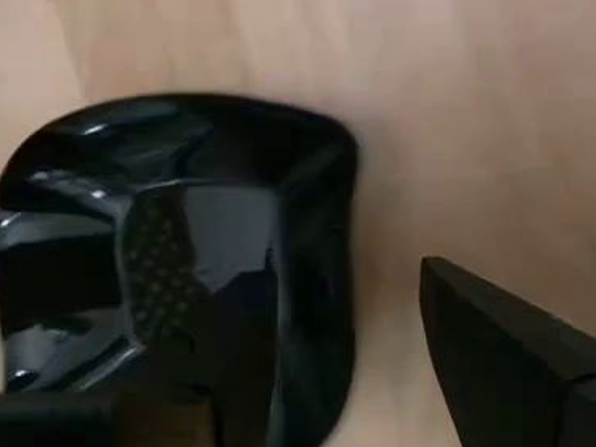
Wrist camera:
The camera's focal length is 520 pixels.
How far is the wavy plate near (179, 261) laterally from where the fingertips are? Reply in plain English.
My estimate is 3.6 cm to the left.
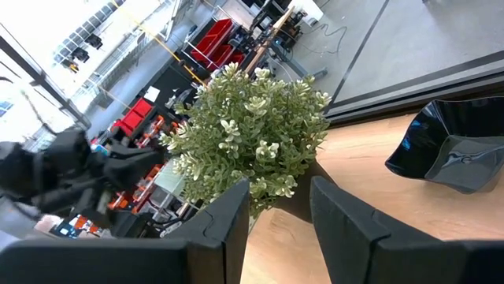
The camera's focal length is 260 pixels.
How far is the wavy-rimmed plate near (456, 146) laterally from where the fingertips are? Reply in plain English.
My estimate is 19.0 cm to the right.
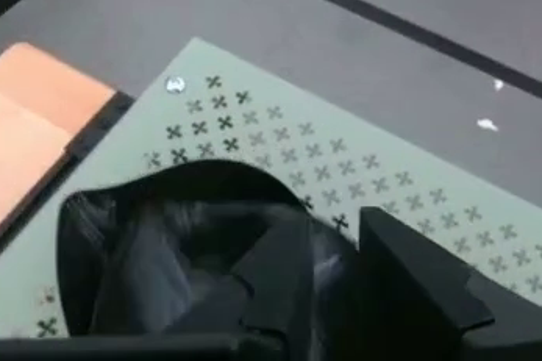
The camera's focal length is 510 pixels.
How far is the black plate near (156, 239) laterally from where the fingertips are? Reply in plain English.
My estimate is 5.3 cm to the left.
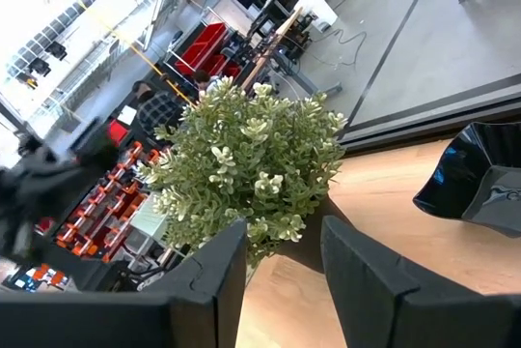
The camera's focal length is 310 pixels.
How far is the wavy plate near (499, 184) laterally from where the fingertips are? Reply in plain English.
My estimate is 18.8 cm to the right.
